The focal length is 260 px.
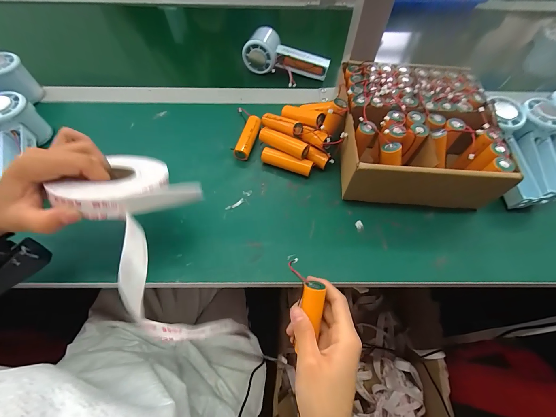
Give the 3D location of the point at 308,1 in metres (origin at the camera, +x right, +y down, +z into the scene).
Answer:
(0.072, -0.490, 0.611)

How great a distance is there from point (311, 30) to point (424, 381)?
920 millimetres

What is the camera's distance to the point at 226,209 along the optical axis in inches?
13.35

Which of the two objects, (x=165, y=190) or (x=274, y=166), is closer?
(x=165, y=190)

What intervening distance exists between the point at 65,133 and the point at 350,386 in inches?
13.68

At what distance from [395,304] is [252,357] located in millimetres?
459

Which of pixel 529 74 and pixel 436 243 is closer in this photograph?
pixel 436 243

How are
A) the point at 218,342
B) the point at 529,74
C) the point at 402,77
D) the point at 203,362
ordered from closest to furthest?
the point at 402,77 → the point at 203,362 → the point at 218,342 → the point at 529,74

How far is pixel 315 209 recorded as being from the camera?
340 millimetres

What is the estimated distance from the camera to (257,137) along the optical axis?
0.38m

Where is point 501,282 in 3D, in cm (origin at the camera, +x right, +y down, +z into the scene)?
(25.9, 8.6, 29.8)

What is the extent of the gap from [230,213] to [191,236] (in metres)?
0.06

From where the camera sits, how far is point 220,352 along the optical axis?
42.8 cm

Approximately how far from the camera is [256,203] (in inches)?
13.58

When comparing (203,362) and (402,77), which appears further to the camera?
(203,362)

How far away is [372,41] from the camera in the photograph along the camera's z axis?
18.28 inches

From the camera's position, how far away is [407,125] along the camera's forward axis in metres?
0.31

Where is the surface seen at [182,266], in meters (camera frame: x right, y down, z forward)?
(-0.111, 0.068, 0.301)

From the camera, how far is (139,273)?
208mm

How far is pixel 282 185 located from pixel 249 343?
310 mm

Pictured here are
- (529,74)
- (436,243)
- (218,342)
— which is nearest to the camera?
(436,243)

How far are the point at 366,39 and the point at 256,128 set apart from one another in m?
0.27

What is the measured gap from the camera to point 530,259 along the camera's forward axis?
310 mm
